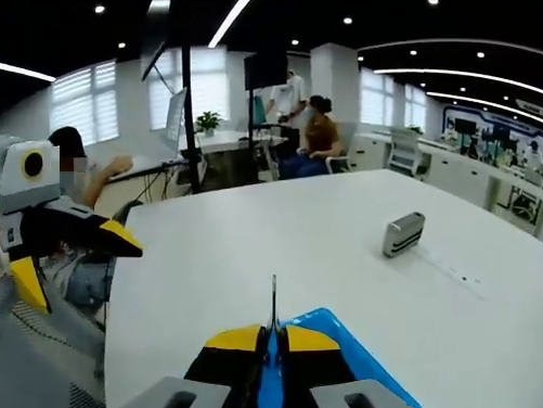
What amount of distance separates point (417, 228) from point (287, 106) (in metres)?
2.18

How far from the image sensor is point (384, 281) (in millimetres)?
336

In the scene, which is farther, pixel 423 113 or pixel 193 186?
pixel 423 113

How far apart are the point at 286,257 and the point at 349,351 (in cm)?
23.4

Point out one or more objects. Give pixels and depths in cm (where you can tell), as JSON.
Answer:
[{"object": "tweezers", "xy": [274, 306]}, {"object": "container", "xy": [350, 354], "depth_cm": 18.6}]

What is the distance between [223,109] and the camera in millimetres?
3961

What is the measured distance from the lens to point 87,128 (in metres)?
3.03

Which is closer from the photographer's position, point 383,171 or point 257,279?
point 257,279

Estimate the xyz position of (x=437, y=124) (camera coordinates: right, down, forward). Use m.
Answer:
(5.080, -2.525, 5.409)

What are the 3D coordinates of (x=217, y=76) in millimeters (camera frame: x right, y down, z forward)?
(-994, -2374, 3713)

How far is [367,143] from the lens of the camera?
116.34 inches

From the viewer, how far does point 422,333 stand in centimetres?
22.6

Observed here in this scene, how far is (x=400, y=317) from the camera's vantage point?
26.0 centimetres

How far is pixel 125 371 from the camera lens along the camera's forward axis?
17.6cm

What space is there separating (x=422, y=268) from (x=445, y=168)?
2.23 meters

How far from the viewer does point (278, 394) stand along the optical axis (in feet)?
0.57

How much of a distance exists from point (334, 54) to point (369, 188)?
3359mm

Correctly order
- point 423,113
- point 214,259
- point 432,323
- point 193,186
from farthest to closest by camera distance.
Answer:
point 423,113
point 193,186
point 214,259
point 432,323
